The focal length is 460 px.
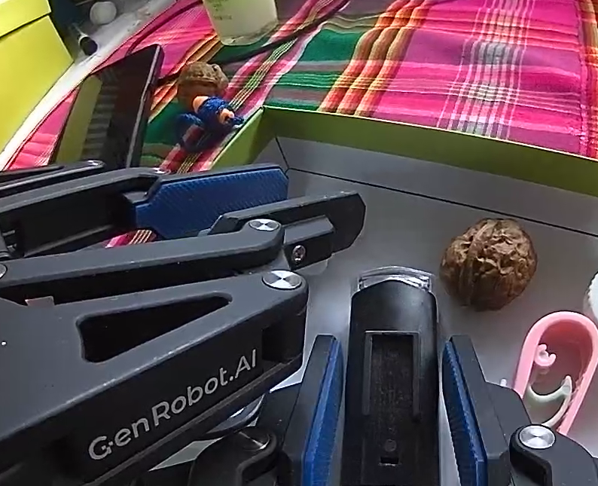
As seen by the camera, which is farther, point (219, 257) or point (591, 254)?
point (591, 254)

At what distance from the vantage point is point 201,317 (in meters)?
0.069

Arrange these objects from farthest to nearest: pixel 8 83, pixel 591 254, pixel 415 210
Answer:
pixel 8 83, pixel 415 210, pixel 591 254

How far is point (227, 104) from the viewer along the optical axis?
23.2 cm

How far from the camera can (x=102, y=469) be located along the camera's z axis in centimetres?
5.2

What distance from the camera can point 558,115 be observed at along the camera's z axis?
178 mm

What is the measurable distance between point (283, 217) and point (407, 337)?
0.044m

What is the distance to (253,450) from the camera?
7.7 cm

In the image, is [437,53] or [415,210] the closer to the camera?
[415,210]

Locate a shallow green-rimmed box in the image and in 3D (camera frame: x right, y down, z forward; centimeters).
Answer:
(541, 170), at (7.5, -2.3, 12.9)

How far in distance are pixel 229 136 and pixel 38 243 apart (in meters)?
0.133

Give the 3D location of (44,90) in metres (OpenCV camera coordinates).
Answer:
(-0.259, -0.145, 0.392)

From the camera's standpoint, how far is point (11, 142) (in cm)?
35.3

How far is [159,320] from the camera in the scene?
7.1 cm

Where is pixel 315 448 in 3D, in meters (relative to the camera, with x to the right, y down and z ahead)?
(0.002, 0.037, 0.079)

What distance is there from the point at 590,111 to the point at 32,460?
22.4cm

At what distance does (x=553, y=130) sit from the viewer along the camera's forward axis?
0.566 ft

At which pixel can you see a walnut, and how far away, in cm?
[489, 273], 12.1 cm

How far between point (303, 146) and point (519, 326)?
107 mm
